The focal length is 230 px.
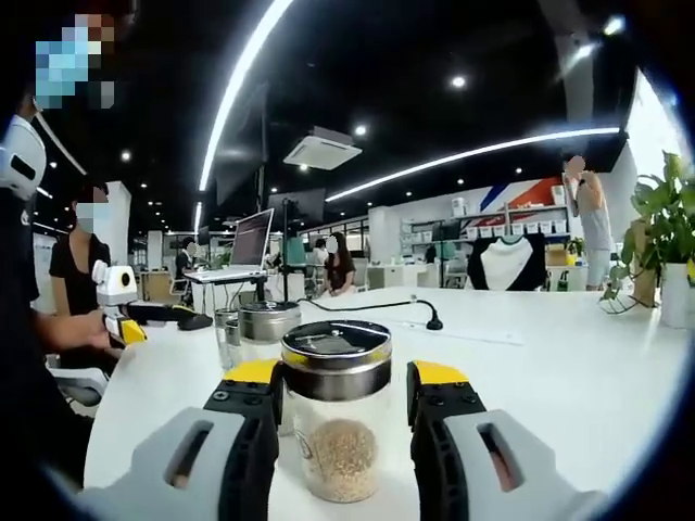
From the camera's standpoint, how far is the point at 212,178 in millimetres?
3942

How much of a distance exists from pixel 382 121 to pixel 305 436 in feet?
11.827

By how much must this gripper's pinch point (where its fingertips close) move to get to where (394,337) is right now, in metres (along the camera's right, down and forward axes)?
(0.089, 0.098, 0.310)

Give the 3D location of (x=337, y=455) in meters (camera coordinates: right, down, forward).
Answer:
(-0.004, 0.095, 0.082)

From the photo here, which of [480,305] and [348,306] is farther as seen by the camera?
[348,306]

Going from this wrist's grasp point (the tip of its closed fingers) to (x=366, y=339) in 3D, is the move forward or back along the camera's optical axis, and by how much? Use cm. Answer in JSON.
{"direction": "back", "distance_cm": 2.3}

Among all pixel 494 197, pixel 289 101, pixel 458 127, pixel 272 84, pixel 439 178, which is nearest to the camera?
pixel 272 84

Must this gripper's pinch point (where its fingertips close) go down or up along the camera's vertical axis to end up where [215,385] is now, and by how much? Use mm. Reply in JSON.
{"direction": "down", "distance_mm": 109}

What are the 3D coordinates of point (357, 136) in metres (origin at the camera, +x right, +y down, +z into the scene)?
(0.209, -2.014, 3.348)

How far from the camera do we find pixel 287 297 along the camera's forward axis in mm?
2007

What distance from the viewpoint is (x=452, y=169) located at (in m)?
4.456

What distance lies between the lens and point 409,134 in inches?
127.19

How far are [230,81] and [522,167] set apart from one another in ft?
17.449

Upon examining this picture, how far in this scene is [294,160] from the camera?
132.62 inches

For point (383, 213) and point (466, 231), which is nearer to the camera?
point (466, 231)

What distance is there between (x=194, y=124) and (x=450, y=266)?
5.022m

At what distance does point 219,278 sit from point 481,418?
2.591 feet

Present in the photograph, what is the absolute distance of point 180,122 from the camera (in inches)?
86.17

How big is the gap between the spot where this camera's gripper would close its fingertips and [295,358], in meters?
0.051

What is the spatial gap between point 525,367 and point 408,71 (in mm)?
2849

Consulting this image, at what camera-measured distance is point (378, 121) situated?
2.922 m

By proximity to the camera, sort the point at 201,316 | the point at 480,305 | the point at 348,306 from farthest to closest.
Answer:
the point at 348,306 → the point at 480,305 → the point at 201,316

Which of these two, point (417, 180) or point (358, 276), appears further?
point (417, 180)

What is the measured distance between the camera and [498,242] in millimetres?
985

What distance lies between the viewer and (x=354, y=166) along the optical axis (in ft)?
14.668

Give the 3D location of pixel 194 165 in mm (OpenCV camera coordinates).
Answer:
(-2859, -1814, 3446)

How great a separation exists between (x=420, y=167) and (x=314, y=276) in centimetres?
270.5
